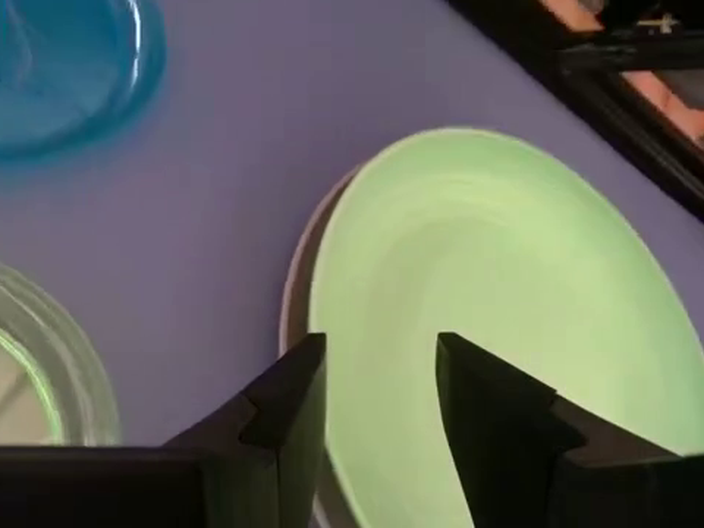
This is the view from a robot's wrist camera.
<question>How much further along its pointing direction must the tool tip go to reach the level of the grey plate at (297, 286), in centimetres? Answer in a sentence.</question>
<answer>For the fingertips to be even with the grey plate at (297, 286), the arm must advance 9.4 cm.</answer>
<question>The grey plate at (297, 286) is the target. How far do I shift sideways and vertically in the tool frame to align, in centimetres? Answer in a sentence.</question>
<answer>To center the grey plate at (297, 286) on the tool axis, the gripper moves 2.7 cm to the left and 2.2 cm down.</answer>
